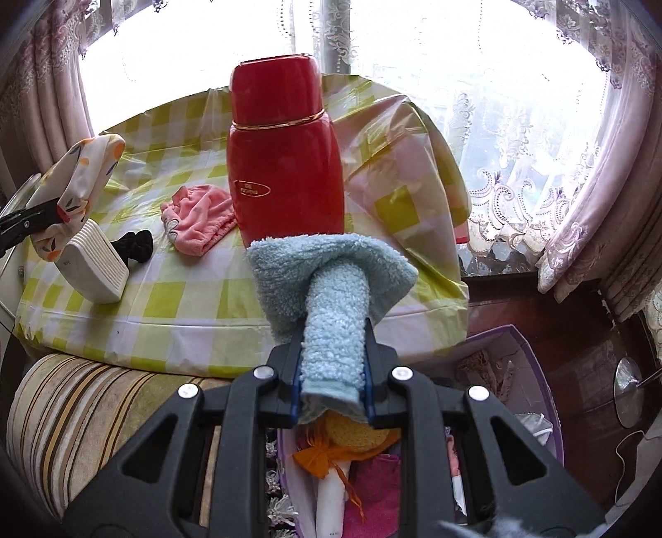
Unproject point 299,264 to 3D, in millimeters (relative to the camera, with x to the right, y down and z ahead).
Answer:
(-16, 3, 118)

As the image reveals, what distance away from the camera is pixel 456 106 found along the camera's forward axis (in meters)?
0.553

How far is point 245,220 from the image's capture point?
0.261m

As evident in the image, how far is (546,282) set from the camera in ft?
2.674

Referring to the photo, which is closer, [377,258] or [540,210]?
[377,258]

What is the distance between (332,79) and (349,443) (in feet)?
2.351

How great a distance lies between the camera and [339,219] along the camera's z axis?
0.972 feet

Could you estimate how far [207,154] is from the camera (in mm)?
534

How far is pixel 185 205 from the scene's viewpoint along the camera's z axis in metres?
0.362

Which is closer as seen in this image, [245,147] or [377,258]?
[377,258]

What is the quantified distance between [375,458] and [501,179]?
86.1cm

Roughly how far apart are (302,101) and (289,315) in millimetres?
180

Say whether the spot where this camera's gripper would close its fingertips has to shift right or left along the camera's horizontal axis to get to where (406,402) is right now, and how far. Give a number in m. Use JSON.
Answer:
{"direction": "right", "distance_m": 0.021}

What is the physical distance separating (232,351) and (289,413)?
19.7cm

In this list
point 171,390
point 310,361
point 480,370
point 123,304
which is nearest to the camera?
point 310,361

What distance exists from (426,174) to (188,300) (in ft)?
1.098

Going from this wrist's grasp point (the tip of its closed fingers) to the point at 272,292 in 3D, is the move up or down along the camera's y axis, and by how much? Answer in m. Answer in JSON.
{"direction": "up", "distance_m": 0.020}

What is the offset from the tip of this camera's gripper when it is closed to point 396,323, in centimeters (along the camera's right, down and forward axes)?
(6.3, 3.2, 12.5)

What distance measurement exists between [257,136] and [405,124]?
0.688 feet

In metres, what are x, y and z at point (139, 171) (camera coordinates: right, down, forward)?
(-0.514, -0.224, 0.497)

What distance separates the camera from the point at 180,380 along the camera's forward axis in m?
0.204

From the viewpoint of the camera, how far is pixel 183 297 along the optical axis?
27.5cm

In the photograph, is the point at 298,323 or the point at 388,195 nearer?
the point at 298,323

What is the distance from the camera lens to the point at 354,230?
352 mm

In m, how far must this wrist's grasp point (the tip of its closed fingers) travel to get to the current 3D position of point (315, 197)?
0.153

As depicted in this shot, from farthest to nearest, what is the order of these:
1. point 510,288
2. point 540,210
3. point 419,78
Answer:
point 510,288
point 540,210
point 419,78

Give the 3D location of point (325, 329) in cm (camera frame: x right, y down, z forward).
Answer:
(-0.4, 2.7, 9.3)
